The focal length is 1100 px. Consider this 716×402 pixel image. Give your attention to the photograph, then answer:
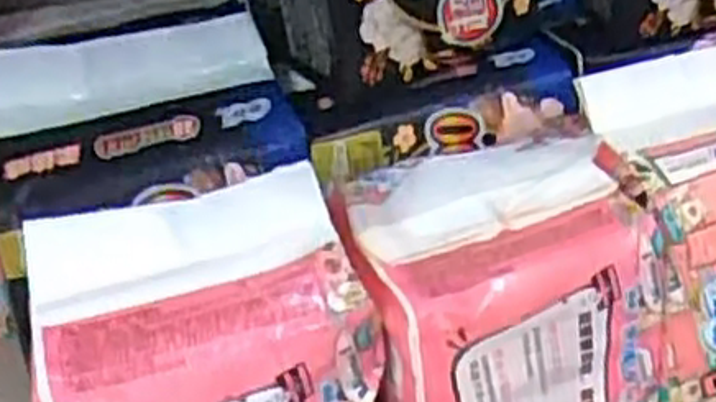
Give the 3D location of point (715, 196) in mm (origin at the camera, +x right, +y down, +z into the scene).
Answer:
(122, -1, 368)

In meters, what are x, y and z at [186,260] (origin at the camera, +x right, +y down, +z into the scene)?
(-0.052, 0.018, 0.345)

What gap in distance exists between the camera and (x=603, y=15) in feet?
1.46

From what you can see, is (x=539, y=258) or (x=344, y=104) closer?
(x=539, y=258)

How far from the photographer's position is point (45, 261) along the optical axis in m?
0.34

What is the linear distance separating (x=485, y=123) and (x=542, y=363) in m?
0.12

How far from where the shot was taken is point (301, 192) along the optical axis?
35.0 centimetres

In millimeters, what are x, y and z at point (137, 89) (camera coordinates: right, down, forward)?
(-83, -43, 427)

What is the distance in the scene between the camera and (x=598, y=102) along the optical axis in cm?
39.0

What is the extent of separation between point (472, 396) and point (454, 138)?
12.0cm

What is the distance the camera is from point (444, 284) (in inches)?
13.45

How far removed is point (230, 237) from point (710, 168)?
16.5 centimetres

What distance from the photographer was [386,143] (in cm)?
42.6

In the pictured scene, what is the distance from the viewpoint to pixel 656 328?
37.4cm

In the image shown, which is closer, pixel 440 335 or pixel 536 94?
pixel 440 335

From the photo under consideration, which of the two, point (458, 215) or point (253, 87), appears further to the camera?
point (253, 87)

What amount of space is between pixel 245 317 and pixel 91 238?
5.5cm

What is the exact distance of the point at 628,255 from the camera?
0.35 meters

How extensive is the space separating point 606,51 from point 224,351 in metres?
0.22

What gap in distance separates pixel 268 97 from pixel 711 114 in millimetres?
168

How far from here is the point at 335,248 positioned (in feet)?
1.11
